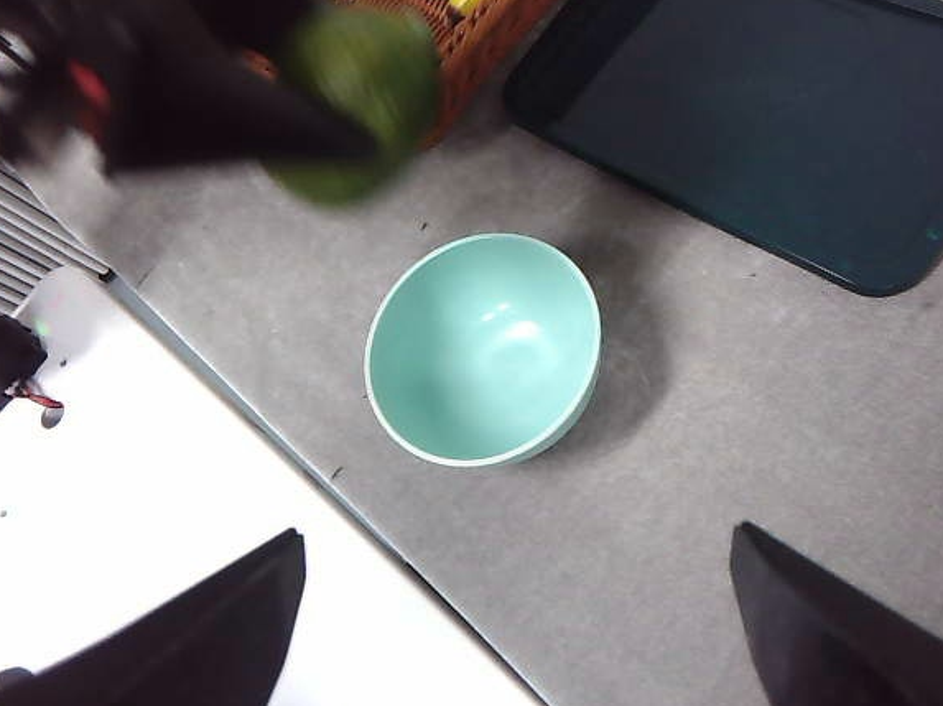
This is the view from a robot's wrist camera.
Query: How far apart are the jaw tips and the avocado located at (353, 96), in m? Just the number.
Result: 0.17
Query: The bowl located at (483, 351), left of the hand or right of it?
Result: left
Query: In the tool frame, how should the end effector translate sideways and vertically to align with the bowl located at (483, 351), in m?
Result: left: 0.02 and down: 0.06
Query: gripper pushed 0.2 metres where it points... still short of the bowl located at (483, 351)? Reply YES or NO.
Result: YES
